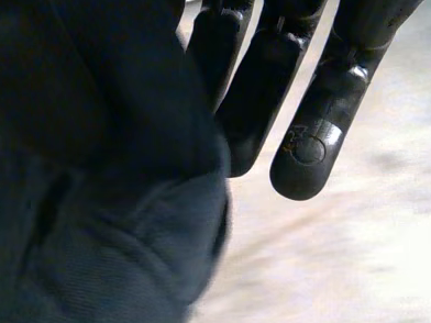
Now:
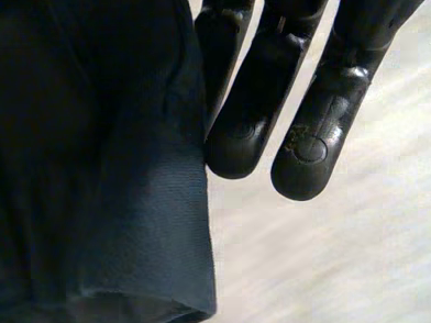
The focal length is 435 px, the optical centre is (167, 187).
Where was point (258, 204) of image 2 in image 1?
out of view
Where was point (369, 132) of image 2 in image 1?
[401, 284]
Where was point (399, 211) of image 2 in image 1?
out of view
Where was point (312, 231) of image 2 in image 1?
out of view
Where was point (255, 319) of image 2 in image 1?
out of view
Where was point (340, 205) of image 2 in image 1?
out of view
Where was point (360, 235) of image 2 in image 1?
out of view
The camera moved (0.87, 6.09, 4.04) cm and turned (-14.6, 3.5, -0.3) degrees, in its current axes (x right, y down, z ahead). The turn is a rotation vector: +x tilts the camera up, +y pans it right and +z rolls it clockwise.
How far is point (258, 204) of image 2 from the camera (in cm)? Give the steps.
Match in image 1: out of view, so can't triangulate
Depth by eye: about 59.7 cm
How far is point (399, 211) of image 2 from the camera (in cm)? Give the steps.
Match in image 1: out of view, so can't triangulate
Depth by eye: about 62.3 cm
